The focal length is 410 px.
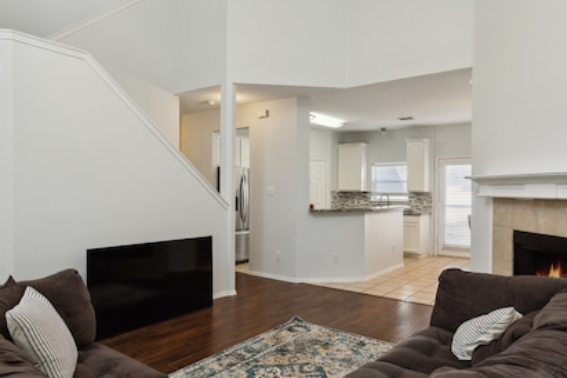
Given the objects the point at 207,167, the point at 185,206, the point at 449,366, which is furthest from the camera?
the point at 207,167

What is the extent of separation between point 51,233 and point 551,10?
14.0ft

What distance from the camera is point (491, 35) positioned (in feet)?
12.2

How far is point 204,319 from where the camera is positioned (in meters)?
4.05

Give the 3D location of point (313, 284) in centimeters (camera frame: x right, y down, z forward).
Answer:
(42, 130, 548)

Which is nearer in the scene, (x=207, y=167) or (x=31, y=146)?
(x=31, y=146)

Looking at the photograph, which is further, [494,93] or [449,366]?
[494,93]

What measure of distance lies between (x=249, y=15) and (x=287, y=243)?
3.04 metres

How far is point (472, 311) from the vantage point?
232 cm

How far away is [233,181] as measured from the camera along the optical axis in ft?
16.7

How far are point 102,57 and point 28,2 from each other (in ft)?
4.12

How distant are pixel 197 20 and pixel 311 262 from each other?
3646mm

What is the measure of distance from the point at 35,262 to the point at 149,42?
11.4 feet

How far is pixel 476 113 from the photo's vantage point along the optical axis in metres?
3.95

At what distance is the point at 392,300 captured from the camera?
4.72 metres

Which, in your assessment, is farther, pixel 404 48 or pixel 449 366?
pixel 404 48

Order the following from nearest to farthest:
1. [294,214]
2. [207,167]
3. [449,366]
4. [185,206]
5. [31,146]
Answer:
[449,366] → [31,146] → [185,206] → [294,214] → [207,167]

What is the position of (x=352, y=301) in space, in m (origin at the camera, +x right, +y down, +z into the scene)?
(0.80, 1.30, 4.65)

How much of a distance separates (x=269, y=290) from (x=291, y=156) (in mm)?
1869

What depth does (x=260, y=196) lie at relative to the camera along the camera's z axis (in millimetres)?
6134

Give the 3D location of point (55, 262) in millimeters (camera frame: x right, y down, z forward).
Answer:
(-1877, 612, 3387)

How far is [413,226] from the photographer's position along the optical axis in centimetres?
808

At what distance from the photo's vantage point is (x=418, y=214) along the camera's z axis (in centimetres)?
813
